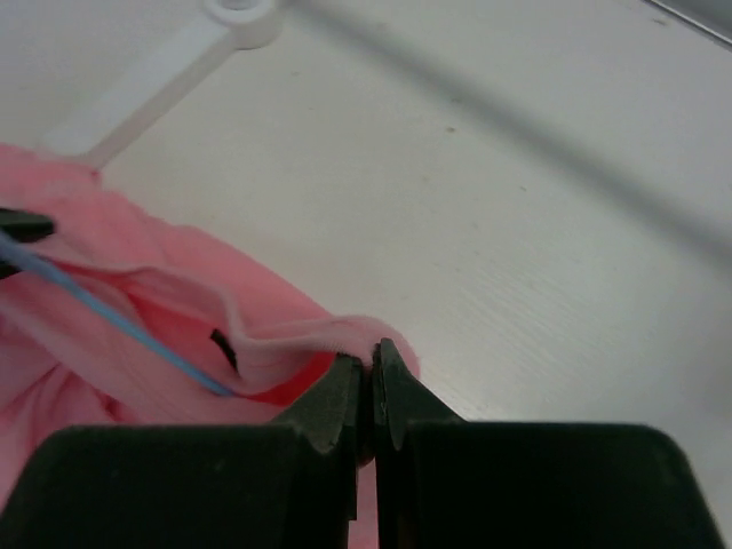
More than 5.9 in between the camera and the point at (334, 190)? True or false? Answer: True.
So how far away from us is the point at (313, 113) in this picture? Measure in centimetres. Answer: Approx. 34.0 cm.
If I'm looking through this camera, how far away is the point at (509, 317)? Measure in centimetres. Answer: Approx. 30.6 cm.
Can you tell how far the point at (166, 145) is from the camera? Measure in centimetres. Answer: Approx. 32.8 cm.
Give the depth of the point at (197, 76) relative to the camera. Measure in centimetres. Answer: Approx. 33.7 cm.
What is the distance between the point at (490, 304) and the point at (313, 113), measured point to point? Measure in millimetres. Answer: Approx. 192 mm.
